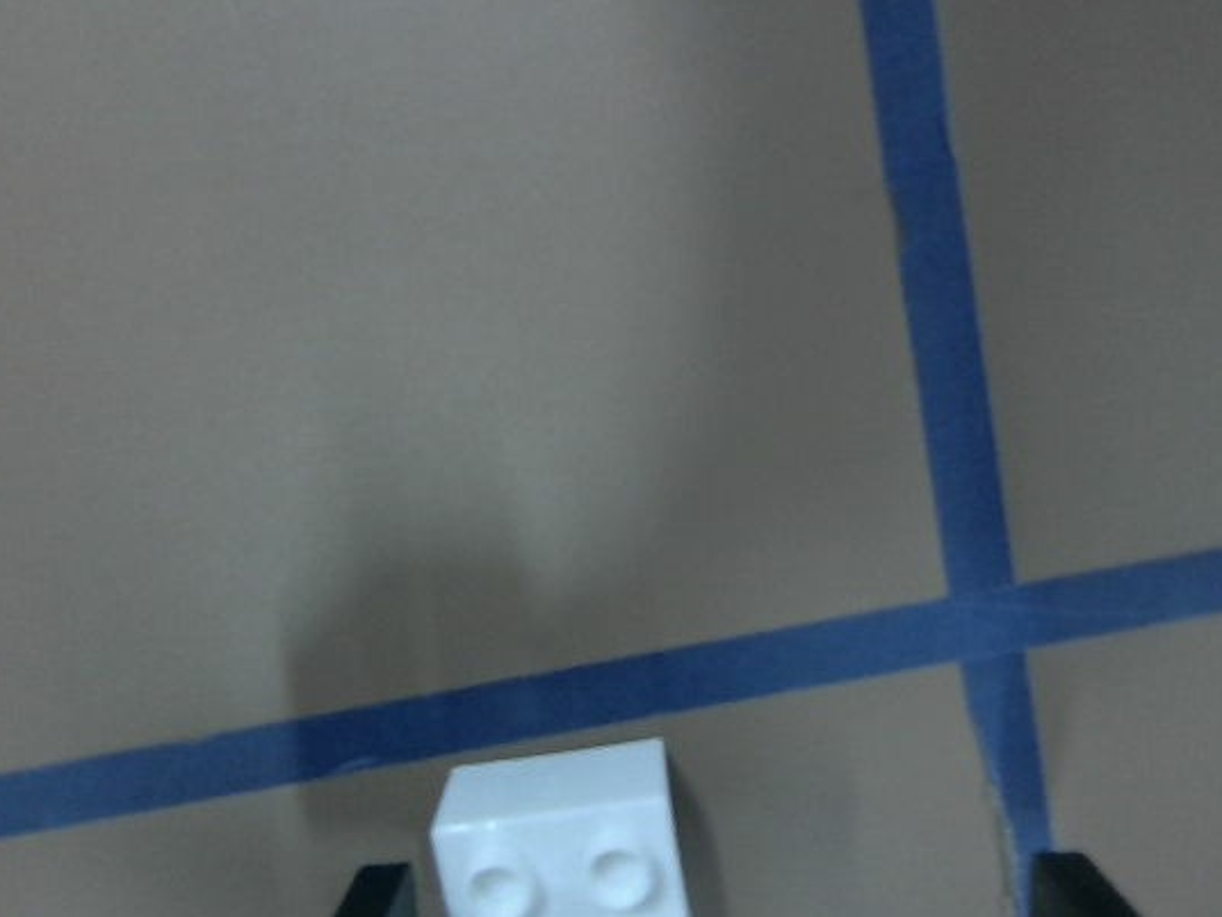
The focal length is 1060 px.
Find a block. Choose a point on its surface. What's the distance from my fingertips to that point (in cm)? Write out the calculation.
Where the fingertips would meet: pixel (715, 887), depth: about 16.0 cm
Block: pixel (559, 863), depth: about 14.4 cm
Ahead = object depth - fingertip depth = 14.4 - 16.0 = -1.6 cm
Right of the fingertips: about -2.2 cm
Down from the fingertips: about -0.9 cm
Total distance = sqrt(ahead^2 + right^2 + down^2) = sqrt((-1.6)^2 + (-2.2)^2 + (-0.9)^2) = 2.9 cm
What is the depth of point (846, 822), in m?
0.166
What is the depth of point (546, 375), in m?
0.155
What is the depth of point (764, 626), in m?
0.161
